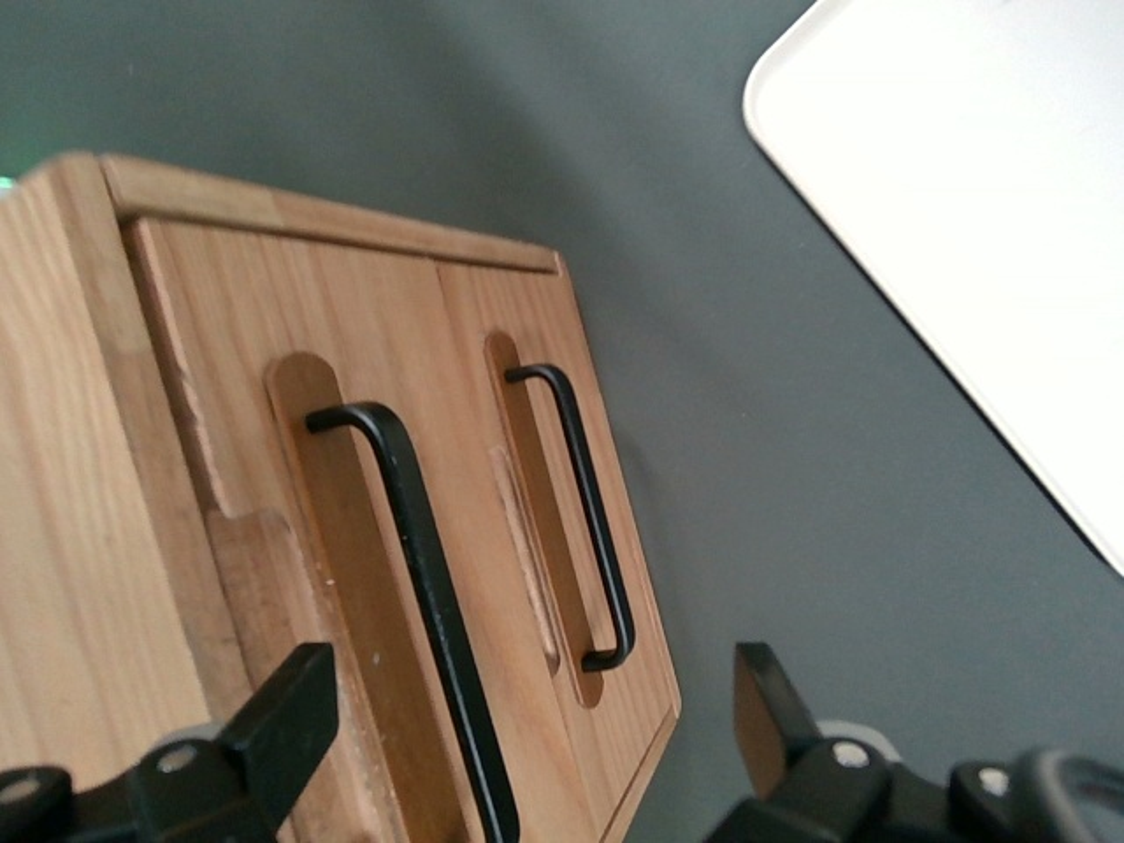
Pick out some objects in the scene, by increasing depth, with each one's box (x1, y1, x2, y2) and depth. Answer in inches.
1. wooden cabinet: [0, 155, 680, 843]; 7.0 in
2. white tray: [745, 0, 1124, 573]; 14.5 in

